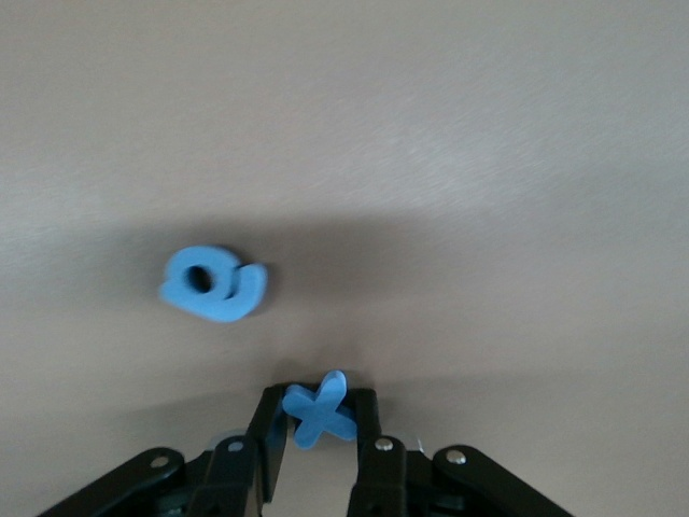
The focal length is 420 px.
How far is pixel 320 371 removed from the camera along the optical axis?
15.5 centimetres

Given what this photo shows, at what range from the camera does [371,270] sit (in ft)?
0.49

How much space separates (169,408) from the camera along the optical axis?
0.519 ft

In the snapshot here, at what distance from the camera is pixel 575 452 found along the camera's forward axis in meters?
0.15

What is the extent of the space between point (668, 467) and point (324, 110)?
0.600 feet

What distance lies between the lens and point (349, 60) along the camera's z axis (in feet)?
0.47

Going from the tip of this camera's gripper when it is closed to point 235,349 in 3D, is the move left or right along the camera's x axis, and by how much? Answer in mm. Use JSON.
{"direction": "left", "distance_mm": 31}

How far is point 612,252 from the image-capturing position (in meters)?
0.15

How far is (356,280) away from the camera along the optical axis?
0.15m

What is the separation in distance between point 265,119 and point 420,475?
0.12m

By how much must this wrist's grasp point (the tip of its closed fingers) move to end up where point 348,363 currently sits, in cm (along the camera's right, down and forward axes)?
(1.1, -2.2, -1.0)

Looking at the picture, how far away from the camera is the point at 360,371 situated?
0.15m

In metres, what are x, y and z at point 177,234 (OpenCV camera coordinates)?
(-0.062, -0.009, 0.151)

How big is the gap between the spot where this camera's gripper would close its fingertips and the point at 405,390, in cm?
3.6

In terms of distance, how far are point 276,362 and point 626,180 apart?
14.1cm

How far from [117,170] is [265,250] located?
6.0cm

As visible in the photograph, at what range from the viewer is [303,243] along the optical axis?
150 millimetres

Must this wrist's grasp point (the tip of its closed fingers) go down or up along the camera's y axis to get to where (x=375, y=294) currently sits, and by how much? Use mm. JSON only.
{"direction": "up", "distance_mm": 47}

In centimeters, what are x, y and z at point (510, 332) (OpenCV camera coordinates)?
(6.0, 2.6, 15.1)

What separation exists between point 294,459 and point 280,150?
0.12 meters

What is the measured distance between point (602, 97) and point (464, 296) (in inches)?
3.27

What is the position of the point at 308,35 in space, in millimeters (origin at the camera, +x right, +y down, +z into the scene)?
(-13, -77, 142)
